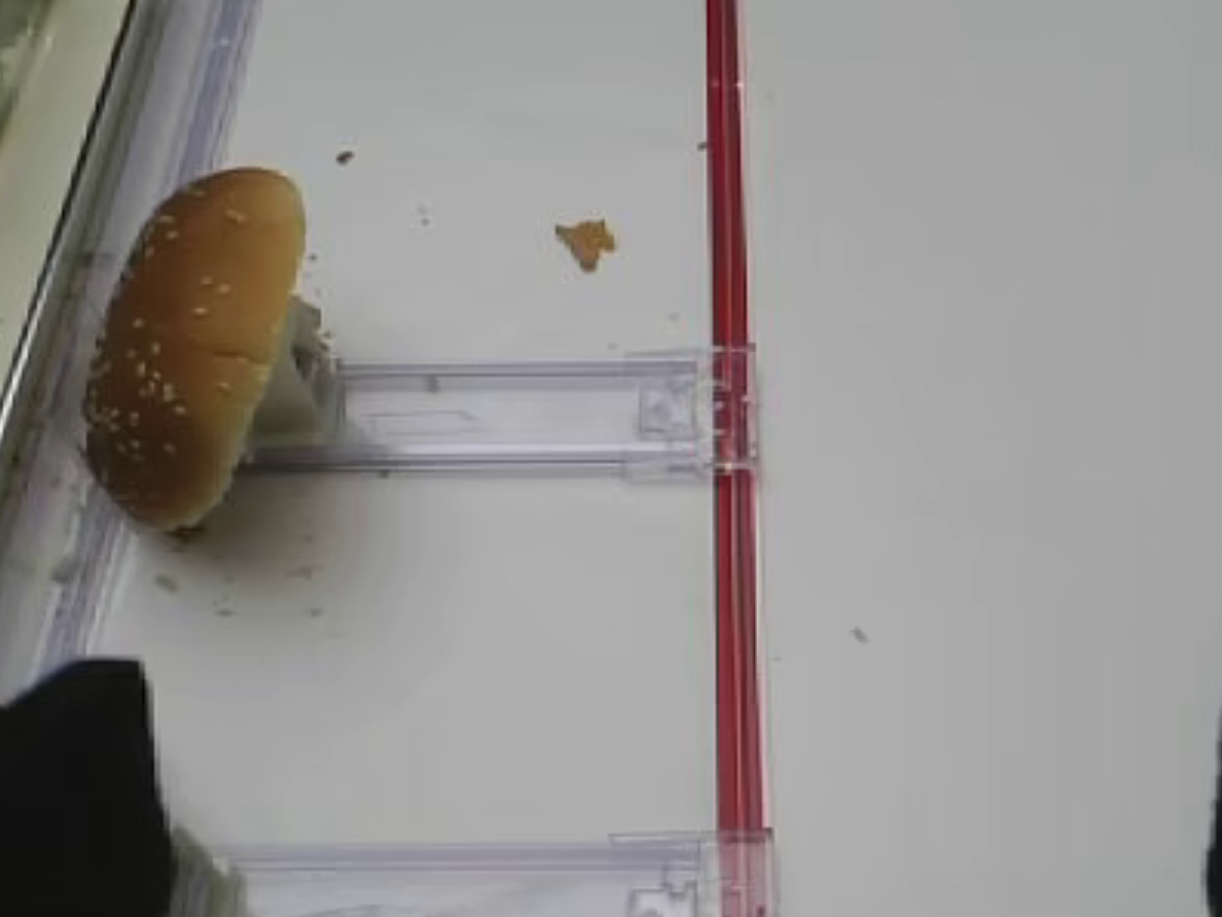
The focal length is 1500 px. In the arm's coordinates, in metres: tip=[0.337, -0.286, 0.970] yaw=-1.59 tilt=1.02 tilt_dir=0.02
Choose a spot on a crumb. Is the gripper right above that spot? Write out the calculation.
Crumb: pixel (584, 239)
Spot straight below the gripper: below the picture
Error right in the picture ≈ -0.043 m
Error up in the picture ≈ 0.249 m
Picture right, in the arm's axes = (cos(yaw), sin(yaw)) = (cos(-1.59), sin(-1.59)) = (-0.019, -1.000)
Picture up, in the arm's axes = (-sin(yaw), cos(yaw)) = (1.000, -0.019)
Move = error right * picture right + error up * picture up = -0.043 * (-0.019, -1.000) + 0.249 * (1.000, -0.019) = (0.250, 0.038) m
Target = tip + move = (0.337, -0.286) + (0.250, 0.038) = (0.587, -0.248) m
Length of the move = sqrt(0.250^2 + 0.038^2) = 0.253 m
Lined up (within 0.02 m)? 0.253 >= 0.02, so no
